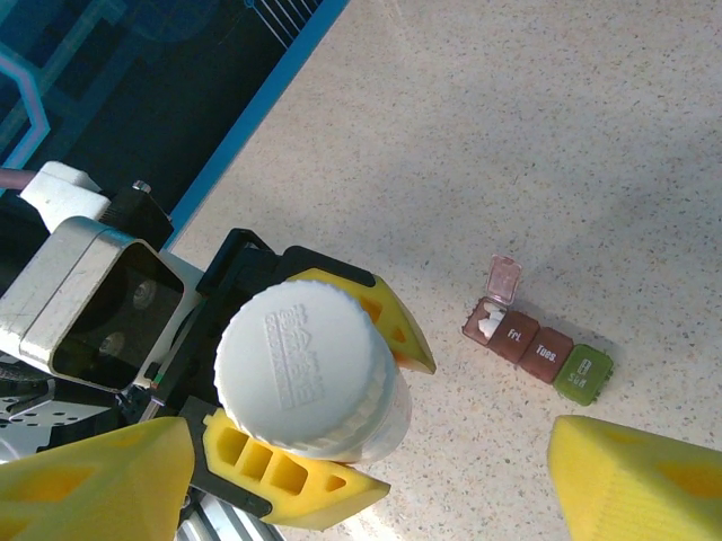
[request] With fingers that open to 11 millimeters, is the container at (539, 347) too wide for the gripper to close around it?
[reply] Yep
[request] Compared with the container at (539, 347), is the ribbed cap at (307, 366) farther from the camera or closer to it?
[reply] Closer
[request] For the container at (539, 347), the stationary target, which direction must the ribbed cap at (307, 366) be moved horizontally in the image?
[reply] Right
